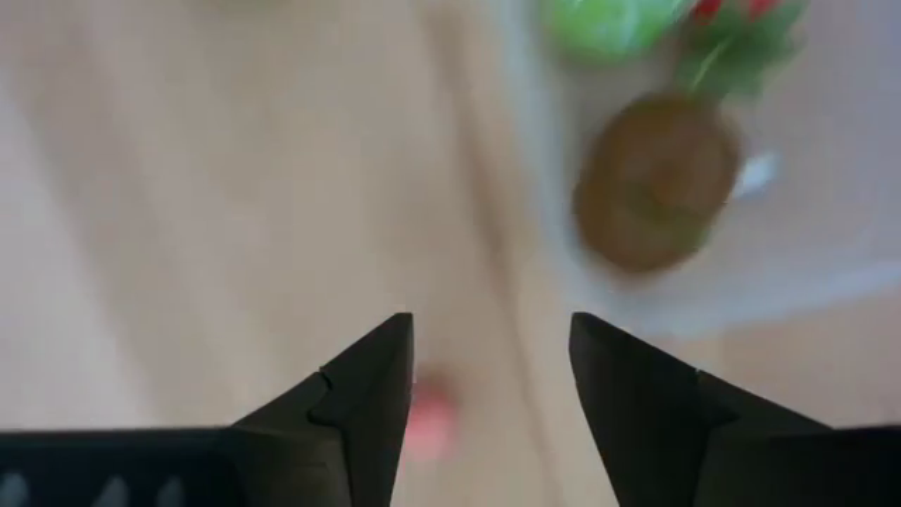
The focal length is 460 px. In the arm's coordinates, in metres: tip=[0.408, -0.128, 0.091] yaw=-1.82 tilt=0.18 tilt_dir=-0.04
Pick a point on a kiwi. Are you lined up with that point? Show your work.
Kiwi: pixel (655, 197)
Spot straight below the gripper: (486, 264)
Offset right in the image ≈ 0.054 m
Offset up in the image ≈ 0.031 m
Image right, in the arm's axes = (cos(yaw), sin(yaw)) = (cos(-1.82), sin(-1.82)) = (-0.247, -0.969)
Image up, in the arm's axes = (-sin(yaw), cos(yaw)) = (0.969, -0.247)
Move = offset right · image right + offset up · image up = 0.054 · (-0.247, -0.969) + 0.031 · (0.969, -0.247) = (0.017, -0.060) m
New position = tip + move = (0.408, -0.128) + (0.017, -0.060) = (0.425, -0.188) m
Distance to move = √(0.017² + (-0.060)²) = 0.062 m
Lined up (within 0.02 m)? 0.062 ≥ 0.02, so no
